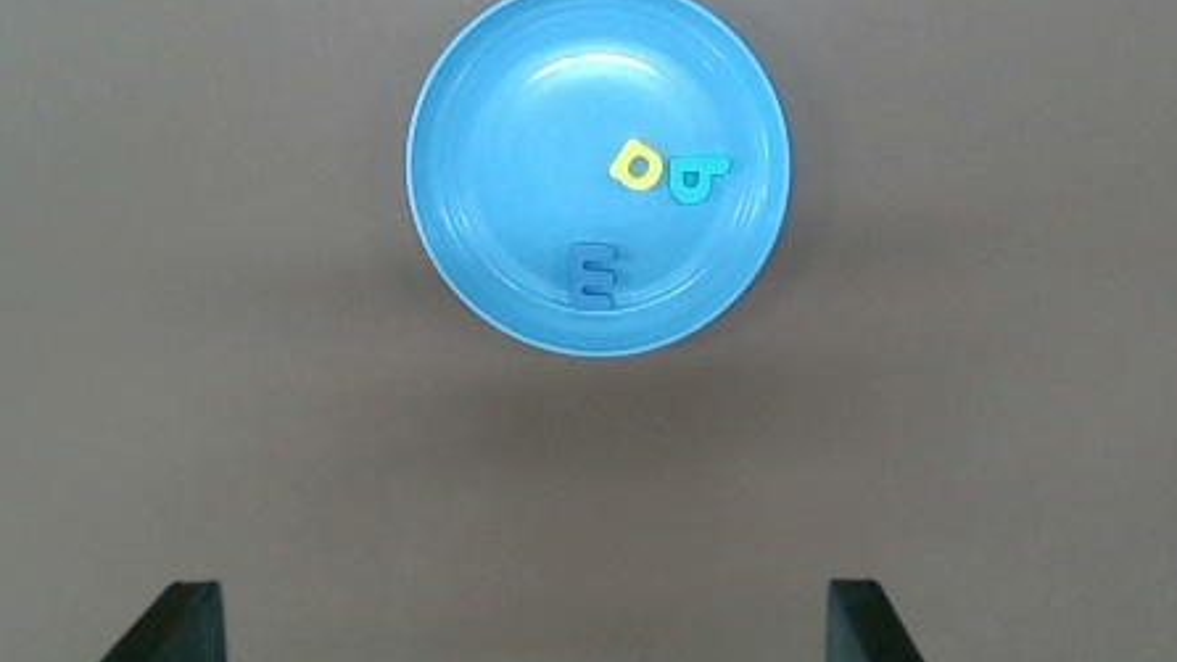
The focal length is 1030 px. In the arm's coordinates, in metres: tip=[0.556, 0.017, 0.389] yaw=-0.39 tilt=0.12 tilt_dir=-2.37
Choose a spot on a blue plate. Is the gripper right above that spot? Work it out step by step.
Blue plate: pixel (600, 151)
Spot straight below the gripper: (610, 188)
Offset right in the picture ≈ -0.005 m
Offset up in the picture ≈ 0.020 m
Picture right, in the arm's axes = (cos(yaw), sin(yaw)) = (cos(-0.39), sin(-0.39)) = (0.925, -0.380)
Picture up, in the arm's axes = (-sin(yaw), cos(yaw)) = (0.380, 0.925)
Move = offset right × picture right + offset up × picture up = -0.005 × (0.925, -0.380) + 0.020 × (0.380, 0.925) = (0.003, 0.020) m
Goal = tip + move = (0.556, 0.017) + (0.003, 0.020) = (0.559, 0.037) m
Length of the move = √(0.003² + 0.020²) = 0.02022 m
Lined up (within 0.02 m)? 0.02022 ≥ 0.02, so no
